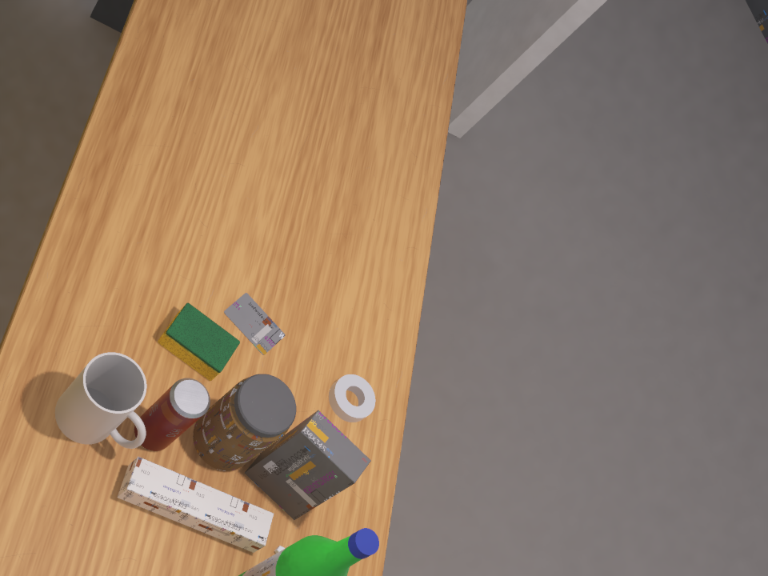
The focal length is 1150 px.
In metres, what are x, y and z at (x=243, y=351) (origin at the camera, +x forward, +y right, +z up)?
(1.638, -0.201, -0.091)

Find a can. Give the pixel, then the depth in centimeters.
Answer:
(174, 414), 140.2 centimeters

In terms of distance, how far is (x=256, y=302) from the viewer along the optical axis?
1.686 meters

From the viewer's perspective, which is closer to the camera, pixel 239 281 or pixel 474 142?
pixel 239 281

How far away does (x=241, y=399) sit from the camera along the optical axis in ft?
4.697

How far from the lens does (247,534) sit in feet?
4.840

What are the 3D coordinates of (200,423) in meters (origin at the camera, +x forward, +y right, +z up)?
(1.519, -0.243, -0.180)

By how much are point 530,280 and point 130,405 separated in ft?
6.065

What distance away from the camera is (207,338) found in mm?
1573

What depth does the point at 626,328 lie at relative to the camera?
3252mm

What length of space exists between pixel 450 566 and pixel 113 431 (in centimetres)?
132.3

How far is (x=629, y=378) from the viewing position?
10.394 ft

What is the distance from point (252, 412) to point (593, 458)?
67.41 inches

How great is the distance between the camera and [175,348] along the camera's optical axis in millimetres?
1563

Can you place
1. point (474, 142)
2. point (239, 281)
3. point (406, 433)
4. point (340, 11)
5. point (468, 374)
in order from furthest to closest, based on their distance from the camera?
point (474, 142) → point (468, 374) → point (406, 433) → point (340, 11) → point (239, 281)

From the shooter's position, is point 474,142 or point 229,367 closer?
point 229,367

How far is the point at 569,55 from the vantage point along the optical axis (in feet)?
12.071

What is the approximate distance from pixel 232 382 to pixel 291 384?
94 millimetres

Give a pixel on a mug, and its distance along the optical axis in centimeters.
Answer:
(110, 391), 148.1 centimeters
